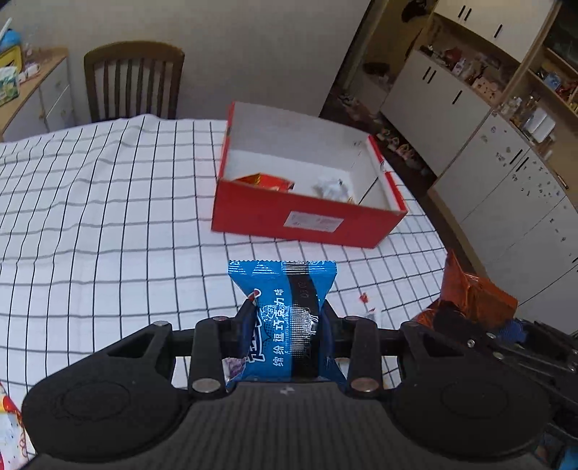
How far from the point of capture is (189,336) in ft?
0.307

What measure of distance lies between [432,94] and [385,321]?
2217 mm

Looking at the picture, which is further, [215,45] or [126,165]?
[215,45]

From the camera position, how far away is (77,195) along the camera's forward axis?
1.109ft

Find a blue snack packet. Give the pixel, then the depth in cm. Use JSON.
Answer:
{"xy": [285, 311], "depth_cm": 13.0}

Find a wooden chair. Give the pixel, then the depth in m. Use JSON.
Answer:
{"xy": [134, 80], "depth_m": 0.838}

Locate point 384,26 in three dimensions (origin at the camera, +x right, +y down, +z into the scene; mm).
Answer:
(1051, -2282, 2046)

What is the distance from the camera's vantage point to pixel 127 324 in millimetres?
273

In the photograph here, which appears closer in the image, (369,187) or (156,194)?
(156,194)

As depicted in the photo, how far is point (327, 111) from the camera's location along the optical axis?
2.420 m

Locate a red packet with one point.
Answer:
[267,180]

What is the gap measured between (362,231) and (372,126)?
237.4 cm

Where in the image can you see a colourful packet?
(7, 427)

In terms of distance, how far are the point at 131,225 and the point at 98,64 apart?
3.055ft

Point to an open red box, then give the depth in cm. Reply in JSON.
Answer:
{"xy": [307, 217], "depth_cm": 36.4}

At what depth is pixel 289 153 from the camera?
1.690 ft

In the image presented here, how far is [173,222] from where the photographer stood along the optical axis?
1.221ft

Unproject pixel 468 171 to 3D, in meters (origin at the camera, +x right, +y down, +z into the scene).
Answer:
(1.380, -0.525, 1.648)

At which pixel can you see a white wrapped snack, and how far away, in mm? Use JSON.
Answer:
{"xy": [331, 188], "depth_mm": 454}

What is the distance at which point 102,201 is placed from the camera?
35.2cm

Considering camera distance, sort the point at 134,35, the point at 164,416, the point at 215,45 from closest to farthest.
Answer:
1. the point at 164,416
2. the point at 134,35
3. the point at 215,45

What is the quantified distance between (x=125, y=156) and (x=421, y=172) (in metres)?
2.414

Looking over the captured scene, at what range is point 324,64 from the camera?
3.608 ft
